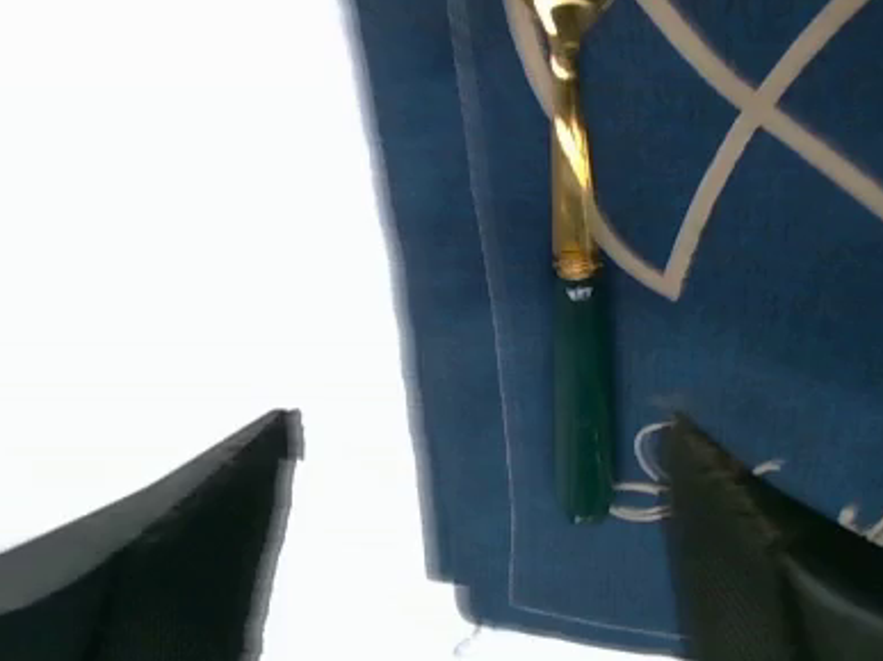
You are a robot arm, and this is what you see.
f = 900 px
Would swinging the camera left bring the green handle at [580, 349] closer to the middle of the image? No.
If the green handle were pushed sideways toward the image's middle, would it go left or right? Left.
